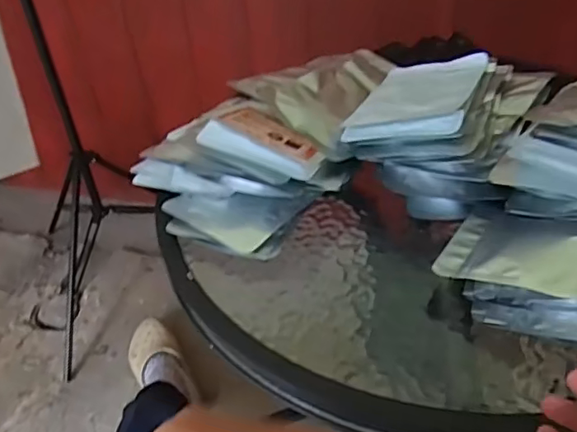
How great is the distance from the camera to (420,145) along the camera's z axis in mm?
549

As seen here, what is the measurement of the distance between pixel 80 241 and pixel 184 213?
0.842 m

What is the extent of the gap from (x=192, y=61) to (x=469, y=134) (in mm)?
1049

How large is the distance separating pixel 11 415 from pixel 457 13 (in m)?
1.256

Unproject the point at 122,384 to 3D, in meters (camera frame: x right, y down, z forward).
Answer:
(-0.368, 0.373, 1.242)

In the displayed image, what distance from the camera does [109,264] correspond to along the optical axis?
1.530m

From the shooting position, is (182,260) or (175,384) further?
(175,384)

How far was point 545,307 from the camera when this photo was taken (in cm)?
44.0

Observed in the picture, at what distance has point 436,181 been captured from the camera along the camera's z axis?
0.562 metres

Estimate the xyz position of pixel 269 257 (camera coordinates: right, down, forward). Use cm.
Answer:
(-1.7, 3.8, 51.4)

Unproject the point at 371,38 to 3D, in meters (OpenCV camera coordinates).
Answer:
(0.184, -0.395, 1.246)

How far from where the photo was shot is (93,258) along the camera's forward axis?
5.162ft

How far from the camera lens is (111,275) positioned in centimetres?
150.4

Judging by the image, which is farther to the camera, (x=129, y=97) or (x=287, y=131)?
(x=129, y=97)

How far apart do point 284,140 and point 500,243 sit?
218mm

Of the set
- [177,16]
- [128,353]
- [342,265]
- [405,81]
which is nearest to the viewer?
[342,265]

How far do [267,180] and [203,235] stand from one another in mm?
81

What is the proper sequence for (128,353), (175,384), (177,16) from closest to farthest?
(175,384) → (128,353) → (177,16)

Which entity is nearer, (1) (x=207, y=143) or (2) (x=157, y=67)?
(1) (x=207, y=143)

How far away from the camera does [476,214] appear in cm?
54.3

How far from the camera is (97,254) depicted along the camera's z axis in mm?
1580

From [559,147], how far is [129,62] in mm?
1215

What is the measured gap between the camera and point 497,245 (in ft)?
1.585
